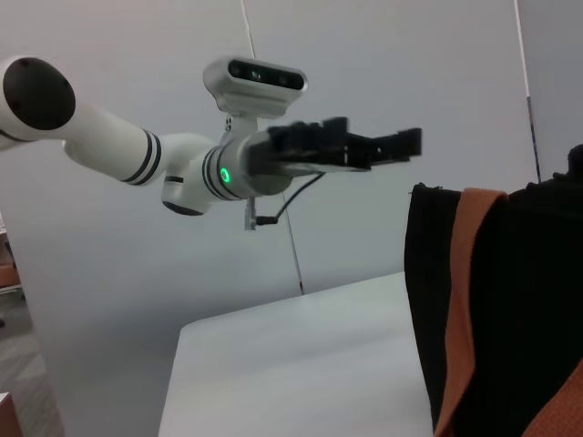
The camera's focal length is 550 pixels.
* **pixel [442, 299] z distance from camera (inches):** 11.9
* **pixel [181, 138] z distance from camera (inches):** 22.6
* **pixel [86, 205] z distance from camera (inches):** 31.5
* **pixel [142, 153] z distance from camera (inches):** 21.2
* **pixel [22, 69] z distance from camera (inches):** 17.4
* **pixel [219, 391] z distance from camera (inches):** 23.2
